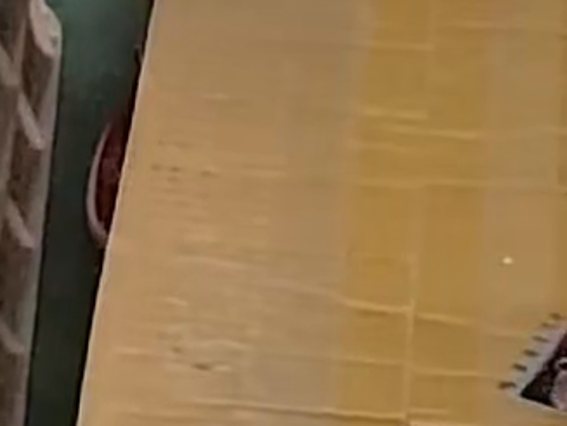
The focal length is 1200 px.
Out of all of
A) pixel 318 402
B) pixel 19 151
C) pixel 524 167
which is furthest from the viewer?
pixel 19 151

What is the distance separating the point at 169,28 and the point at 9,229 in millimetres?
332

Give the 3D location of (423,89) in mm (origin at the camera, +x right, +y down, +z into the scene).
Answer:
(71, -63, 607)

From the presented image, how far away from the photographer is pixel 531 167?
1.932 feet

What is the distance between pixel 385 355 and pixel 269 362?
53 millimetres

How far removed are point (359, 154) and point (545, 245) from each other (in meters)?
0.100

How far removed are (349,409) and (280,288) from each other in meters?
0.067

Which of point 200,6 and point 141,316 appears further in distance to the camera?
point 200,6

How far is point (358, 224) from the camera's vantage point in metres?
0.573

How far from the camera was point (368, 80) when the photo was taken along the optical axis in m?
0.608

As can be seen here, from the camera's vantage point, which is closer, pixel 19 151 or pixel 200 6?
pixel 200 6

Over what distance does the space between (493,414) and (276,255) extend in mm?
125

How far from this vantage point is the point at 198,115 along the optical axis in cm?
59.7

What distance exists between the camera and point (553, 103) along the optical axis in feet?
1.983

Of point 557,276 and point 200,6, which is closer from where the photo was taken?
point 557,276

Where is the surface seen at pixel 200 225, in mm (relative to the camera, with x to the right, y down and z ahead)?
(-39, 6, 571)

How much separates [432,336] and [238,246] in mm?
101

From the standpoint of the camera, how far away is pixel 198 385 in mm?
538

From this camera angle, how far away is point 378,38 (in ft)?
2.031

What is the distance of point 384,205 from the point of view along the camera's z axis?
1.900 ft

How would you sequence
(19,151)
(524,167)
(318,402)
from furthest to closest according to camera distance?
(19,151) → (524,167) → (318,402)

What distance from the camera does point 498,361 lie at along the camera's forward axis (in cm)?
53.7

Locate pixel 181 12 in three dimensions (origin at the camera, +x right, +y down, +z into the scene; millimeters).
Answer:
(-53, -104, 627)
